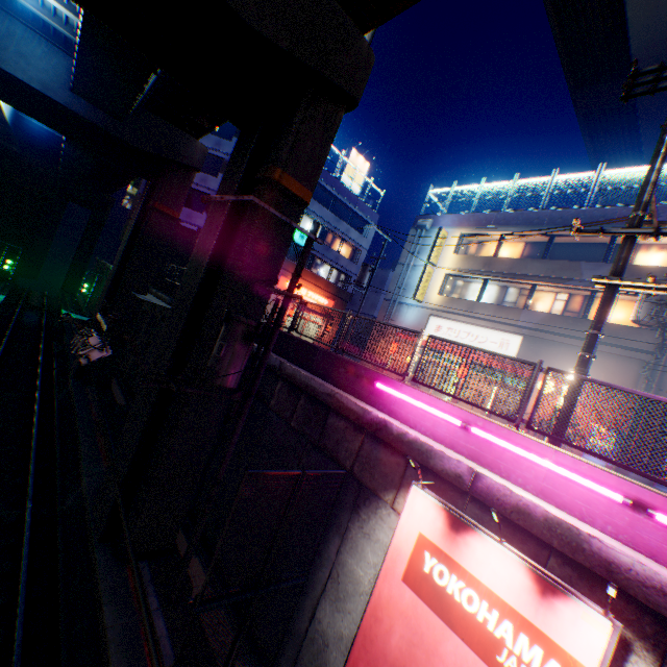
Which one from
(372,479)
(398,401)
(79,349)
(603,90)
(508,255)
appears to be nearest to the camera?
(79,349)

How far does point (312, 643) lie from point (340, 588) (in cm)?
129

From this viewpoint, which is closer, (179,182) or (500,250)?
(179,182)

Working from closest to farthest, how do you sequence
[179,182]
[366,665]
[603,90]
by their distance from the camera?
[366,665] → [179,182] → [603,90]

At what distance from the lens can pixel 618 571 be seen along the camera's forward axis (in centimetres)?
391

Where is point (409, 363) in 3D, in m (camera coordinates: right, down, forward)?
(1.74, 0.68, 7.67)

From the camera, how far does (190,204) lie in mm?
26250

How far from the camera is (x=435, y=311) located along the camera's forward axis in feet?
74.3

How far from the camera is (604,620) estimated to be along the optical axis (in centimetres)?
356

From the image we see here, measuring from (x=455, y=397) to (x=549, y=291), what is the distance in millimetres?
15968

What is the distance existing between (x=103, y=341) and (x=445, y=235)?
22.3m

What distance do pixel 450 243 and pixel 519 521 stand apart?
21.4 meters

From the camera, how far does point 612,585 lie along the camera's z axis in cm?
310

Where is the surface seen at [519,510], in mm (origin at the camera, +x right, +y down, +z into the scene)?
(2650, 2516, 4750)

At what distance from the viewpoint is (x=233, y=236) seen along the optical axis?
9367 mm

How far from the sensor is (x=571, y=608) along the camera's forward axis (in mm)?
3764

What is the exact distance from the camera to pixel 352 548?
21.8ft

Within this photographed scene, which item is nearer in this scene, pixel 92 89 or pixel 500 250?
pixel 92 89

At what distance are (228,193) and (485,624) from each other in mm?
10571

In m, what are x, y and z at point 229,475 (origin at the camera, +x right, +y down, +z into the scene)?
(-3.22, 4.41, 10.34)

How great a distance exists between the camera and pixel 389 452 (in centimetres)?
665

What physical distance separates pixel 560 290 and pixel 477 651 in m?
18.9

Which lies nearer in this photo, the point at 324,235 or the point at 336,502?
the point at 336,502
